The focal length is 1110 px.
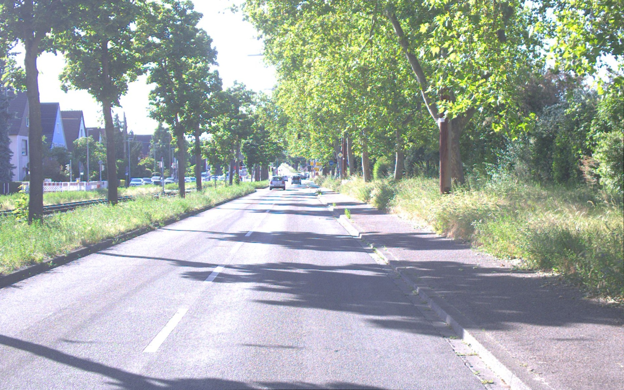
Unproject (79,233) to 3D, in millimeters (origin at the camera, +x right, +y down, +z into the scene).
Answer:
(-4446, 810, 21506)

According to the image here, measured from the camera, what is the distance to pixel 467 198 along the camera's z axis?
2732 cm

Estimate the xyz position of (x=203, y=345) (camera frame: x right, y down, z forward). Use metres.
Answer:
(-0.94, 1.36, 9.88)

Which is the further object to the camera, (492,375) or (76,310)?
(76,310)

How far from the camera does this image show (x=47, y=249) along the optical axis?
771 inches

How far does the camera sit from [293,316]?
38.1 feet

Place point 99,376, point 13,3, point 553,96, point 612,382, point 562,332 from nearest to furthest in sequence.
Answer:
point 612,382
point 99,376
point 562,332
point 13,3
point 553,96

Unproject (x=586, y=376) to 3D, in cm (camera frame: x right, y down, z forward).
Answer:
(193, 129, 777)

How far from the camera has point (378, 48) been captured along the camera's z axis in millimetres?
36739

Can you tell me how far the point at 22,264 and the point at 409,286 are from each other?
5853 mm

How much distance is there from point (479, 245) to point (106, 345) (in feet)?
39.2

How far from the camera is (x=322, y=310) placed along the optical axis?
12208 mm

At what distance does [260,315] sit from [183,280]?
13.2 feet

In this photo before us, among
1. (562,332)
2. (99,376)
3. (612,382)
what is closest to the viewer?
(612,382)

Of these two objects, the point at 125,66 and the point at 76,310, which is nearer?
the point at 76,310

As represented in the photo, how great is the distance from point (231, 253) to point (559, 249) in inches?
289

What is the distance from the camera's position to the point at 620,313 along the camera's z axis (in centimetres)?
1089

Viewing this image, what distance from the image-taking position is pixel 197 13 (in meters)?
52.4

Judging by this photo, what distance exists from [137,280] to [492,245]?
7.15 m

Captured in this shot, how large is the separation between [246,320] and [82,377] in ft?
10.8

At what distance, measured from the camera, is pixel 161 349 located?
9.55 metres

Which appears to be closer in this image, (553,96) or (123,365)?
(123,365)

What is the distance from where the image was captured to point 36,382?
8136mm
